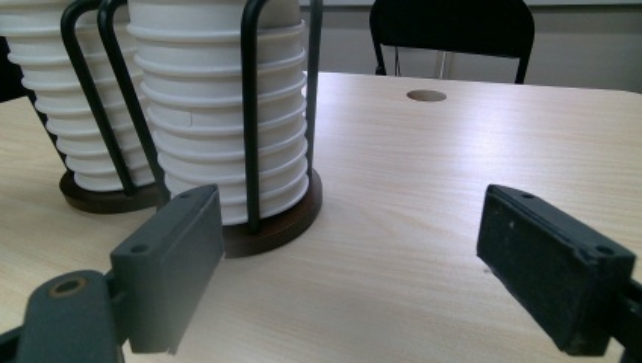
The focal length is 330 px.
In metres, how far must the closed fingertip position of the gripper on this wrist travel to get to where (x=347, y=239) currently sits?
0.088

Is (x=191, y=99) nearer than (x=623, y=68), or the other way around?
(x=191, y=99)

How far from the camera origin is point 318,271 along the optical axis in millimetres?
175

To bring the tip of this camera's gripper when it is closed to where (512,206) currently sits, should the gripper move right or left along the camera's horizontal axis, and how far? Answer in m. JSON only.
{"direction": "right", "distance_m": 0.042}

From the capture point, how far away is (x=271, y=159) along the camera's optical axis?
0.174 metres

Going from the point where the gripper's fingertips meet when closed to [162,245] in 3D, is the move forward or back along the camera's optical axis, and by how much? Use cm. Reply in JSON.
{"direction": "back", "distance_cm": 4.7}

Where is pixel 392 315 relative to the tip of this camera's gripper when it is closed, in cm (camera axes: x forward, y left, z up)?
(3.9, -2.4, -5.5)

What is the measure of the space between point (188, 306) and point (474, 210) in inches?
7.52

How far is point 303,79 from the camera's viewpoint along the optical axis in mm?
179

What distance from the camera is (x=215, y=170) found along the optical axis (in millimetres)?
166

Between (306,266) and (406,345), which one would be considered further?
(306,266)

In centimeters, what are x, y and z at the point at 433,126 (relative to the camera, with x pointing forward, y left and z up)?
(33.4, -11.5, 5.6)

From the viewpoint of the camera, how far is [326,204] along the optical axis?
0.740 feet

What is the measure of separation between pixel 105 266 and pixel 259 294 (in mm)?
91

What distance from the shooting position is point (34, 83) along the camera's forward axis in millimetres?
188

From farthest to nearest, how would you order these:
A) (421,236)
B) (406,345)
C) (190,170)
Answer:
(421,236) > (190,170) > (406,345)

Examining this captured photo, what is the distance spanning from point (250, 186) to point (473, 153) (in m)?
0.205

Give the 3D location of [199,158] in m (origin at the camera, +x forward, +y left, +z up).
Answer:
(0.161, 0.059, 0.011)

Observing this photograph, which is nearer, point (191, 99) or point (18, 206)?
point (191, 99)

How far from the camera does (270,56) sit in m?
0.149

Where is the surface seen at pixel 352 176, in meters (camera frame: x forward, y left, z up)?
(0.257, -0.025, 0.004)

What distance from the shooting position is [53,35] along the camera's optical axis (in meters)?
0.172

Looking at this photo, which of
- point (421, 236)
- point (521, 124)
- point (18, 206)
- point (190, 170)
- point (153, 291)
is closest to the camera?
point (153, 291)

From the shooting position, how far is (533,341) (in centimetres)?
13.8

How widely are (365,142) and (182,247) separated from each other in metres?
0.250

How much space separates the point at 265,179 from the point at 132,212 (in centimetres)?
11.2

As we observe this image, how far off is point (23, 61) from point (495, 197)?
9.45 inches
